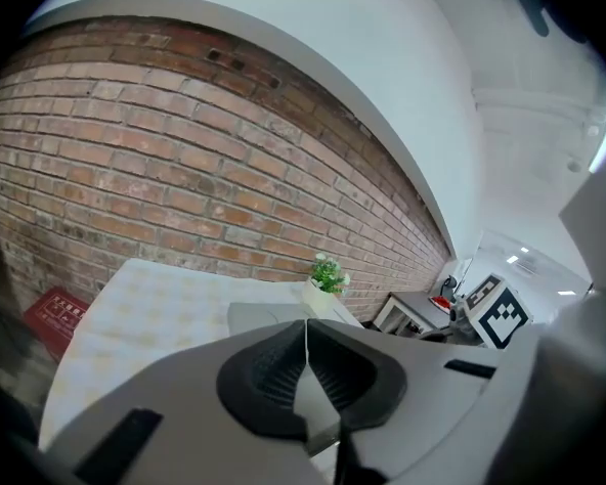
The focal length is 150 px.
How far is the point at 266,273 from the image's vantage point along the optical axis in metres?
0.55

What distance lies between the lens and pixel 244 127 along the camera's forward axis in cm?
34.9

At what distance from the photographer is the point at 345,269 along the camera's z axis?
0.75 meters

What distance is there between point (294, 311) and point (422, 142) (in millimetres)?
794

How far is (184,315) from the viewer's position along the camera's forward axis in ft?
0.91

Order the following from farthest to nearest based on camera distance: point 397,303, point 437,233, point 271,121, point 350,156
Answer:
point 437,233
point 397,303
point 350,156
point 271,121

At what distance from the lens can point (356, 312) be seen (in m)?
1.00

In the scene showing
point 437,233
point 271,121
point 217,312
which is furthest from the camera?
point 437,233

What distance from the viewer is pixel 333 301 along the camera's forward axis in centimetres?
63.7

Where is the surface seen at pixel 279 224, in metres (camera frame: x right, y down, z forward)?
(-0.076, -0.060, 0.505)

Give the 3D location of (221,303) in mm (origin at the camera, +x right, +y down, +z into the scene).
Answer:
(-219, 164, 369)

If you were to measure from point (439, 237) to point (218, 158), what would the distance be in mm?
1950

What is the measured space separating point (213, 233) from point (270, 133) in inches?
13.22

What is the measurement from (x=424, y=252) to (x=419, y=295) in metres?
0.50

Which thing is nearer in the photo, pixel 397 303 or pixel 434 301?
pixel 397 303

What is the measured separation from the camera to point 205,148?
327mm

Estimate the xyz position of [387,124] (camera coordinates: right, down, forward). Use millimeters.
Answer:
(269, -377, 388)

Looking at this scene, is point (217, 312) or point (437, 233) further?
point (437, 233)

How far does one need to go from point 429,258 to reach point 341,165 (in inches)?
60.54

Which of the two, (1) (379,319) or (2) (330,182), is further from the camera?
(1) (379,319)

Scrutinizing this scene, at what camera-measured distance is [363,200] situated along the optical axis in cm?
63.7

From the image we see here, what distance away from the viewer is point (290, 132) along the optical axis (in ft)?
1.34

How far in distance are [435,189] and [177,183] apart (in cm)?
108.9
